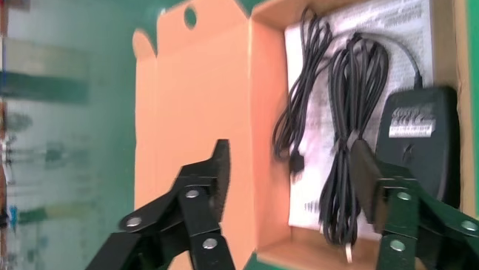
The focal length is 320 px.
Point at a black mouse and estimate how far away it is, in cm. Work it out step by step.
Location: (417, 138)
Endpoints: (376, 146), (459, 146)
Size in the image = 459 - 376 = 83 px
Physical size ≈ 5.6 cm
Distance from the camera = focal length · physical size / size in the image = 320 · 5.6 / 83 = 21.6 cm
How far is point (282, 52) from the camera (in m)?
0.34
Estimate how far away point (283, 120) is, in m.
0.33
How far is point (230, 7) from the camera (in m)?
0.36
